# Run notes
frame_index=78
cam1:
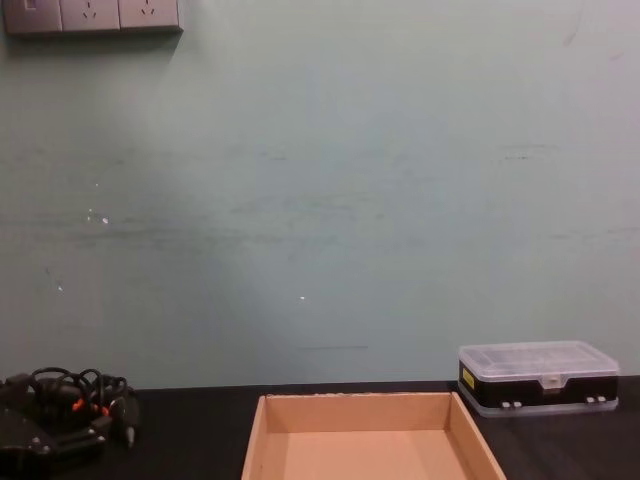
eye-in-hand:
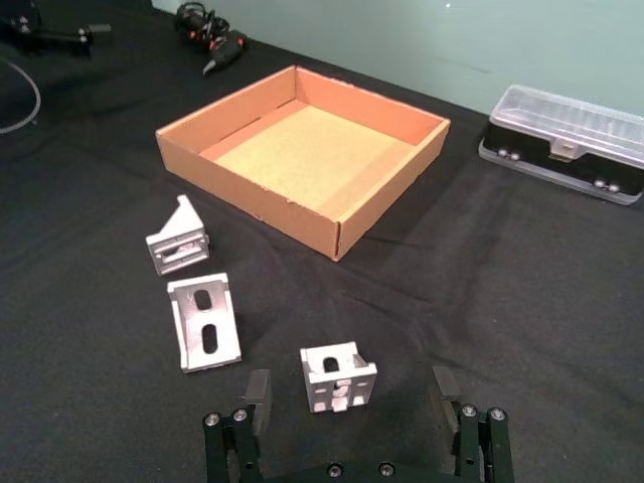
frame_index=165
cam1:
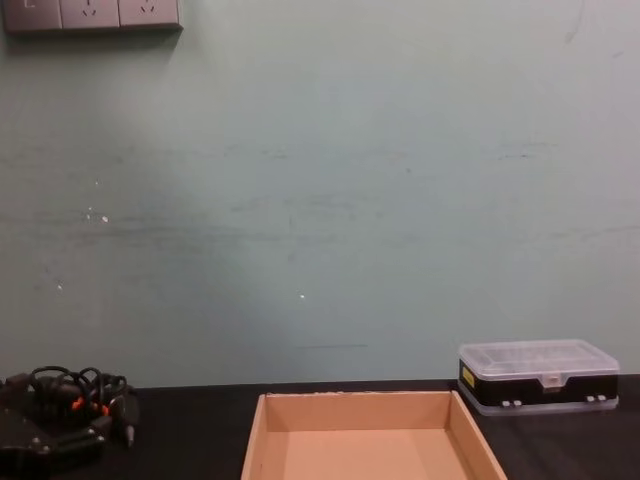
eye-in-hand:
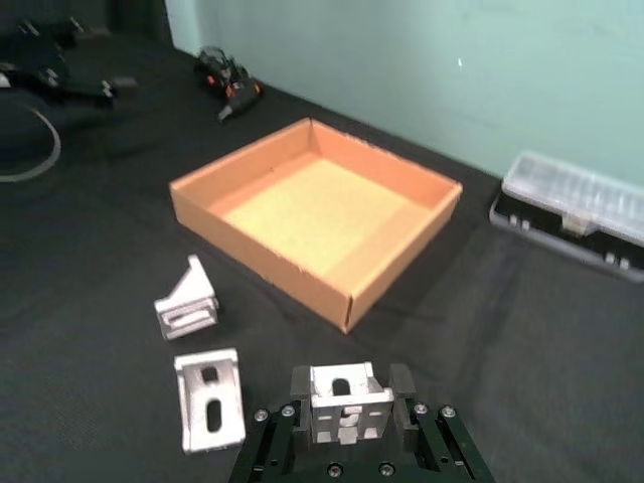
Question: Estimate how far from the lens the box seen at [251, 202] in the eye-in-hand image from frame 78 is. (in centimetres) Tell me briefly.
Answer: The depth is 32.6 cm.

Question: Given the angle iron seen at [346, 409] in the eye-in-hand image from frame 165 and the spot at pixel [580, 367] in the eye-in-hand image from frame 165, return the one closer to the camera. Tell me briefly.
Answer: The angle iron seen at [346, 409] in the eye-in-hand image from frame 165 is nearer.

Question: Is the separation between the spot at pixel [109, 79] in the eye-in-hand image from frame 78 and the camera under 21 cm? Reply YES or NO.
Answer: NO

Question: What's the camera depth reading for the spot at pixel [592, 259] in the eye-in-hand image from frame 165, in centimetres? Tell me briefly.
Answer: Its depth is about 38.7 cm.

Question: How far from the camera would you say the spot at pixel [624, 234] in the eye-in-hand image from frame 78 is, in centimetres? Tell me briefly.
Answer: About 35.0 cm from the camera.

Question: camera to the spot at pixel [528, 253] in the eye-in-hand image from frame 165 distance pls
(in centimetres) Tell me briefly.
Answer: Its depth is about 39.4 cm.

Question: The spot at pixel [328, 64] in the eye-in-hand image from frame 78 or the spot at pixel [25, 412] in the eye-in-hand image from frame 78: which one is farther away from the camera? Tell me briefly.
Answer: The spot at pixel [328, 64] in the eye-in-hand image from frame 78, it's more distant.

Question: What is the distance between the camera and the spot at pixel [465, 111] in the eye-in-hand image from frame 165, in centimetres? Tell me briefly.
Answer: It's 75.4 cm away.

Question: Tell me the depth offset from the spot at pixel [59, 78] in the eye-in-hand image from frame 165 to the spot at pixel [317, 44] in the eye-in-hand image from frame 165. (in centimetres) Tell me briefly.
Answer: 53.9 cm more distance.

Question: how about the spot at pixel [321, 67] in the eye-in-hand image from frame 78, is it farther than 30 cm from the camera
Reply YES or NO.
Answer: YES

